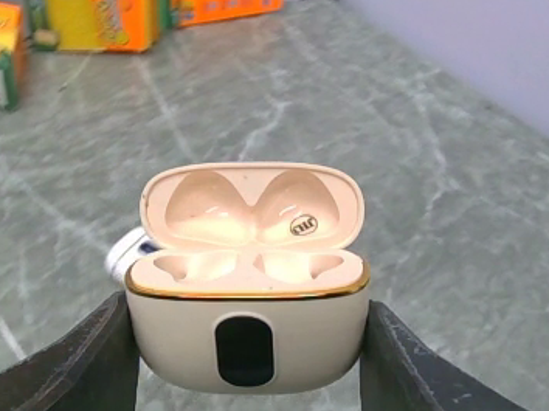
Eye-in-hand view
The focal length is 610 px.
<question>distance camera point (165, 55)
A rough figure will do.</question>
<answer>69 centimetres</answer>
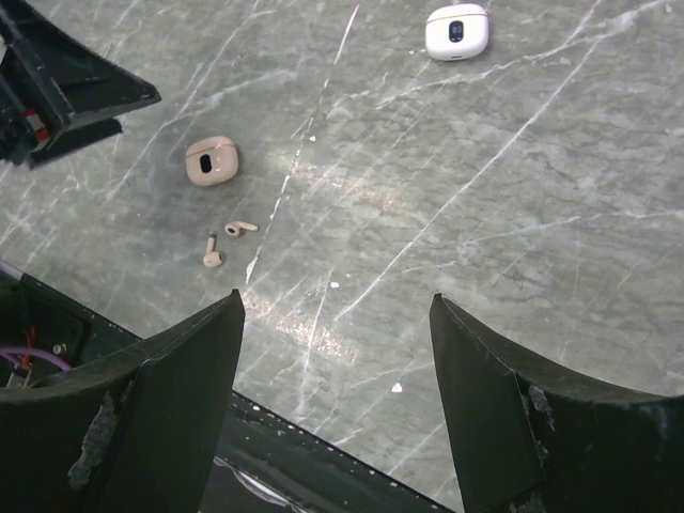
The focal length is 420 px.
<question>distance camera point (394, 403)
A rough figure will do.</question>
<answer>37 centimetres</answer>
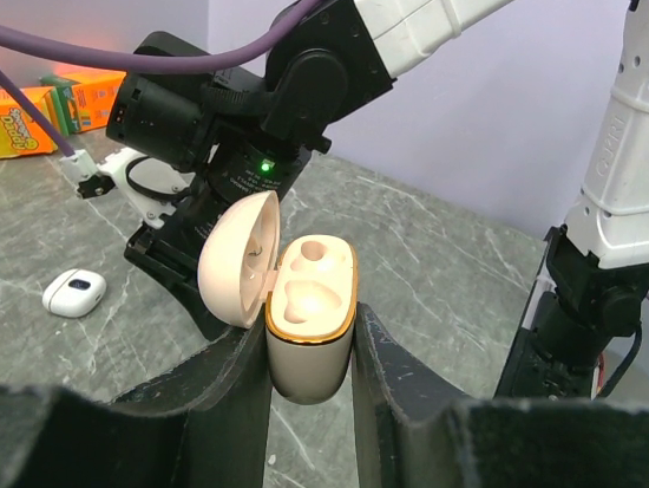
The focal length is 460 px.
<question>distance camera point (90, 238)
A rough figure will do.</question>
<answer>53 centimetres</answer>
